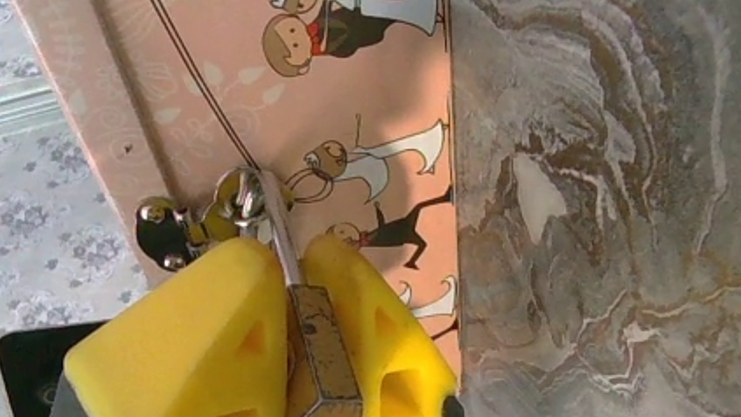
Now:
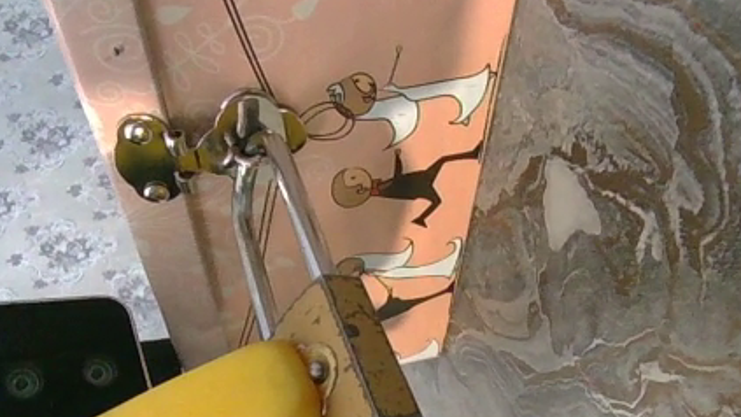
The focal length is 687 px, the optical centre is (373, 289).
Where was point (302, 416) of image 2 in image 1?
moved
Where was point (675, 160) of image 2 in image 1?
[606, 118]
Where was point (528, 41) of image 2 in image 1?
[478, 54]
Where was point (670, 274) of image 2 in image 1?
[626, 229]
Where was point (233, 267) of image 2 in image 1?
hidden
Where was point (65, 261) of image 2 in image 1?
hidden
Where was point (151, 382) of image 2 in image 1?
out of view
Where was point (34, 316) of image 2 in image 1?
moved
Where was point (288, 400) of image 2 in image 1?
moved
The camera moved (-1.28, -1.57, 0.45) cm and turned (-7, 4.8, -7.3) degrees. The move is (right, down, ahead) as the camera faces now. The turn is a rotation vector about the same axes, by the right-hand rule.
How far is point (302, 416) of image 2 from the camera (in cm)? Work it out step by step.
In image 1: it moved, so can't triangulate
Estimated depth ~ 9.3 cm
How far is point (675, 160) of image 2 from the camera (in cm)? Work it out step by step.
In image 1: (606, 118)
Lens distortion: small
Corrected for the turn = (606, 118) rotated by (7, -4.8, 7.3) degrees = (576, 60)
Disparity in y = 60 - 160 = -100 px
Pixels from centre = 60 - 289 = -229 px
Depth = (focal length * move down - pixels from centre * move ahead) / disparity = (687 * (-1.57) - (-229) * 0.45) / (-100) = (-1078.59 - (-103.05)) / (-100) = -975.54 / (-100) = 9.8 cm
